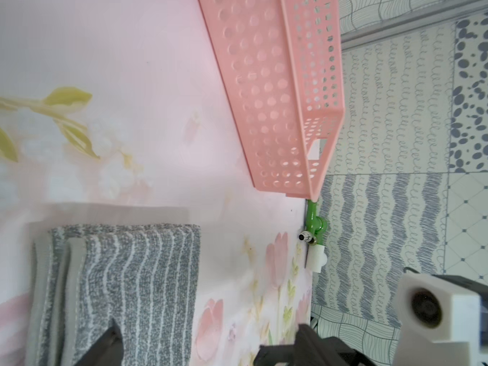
### Give the along-axis distance from the fingertip plane to the cloth at pixel [129, 283]. No need to be exact.
67 mm

### Which way is the cloth at pixel [129, 283], left or right of the gripper jaws?
left

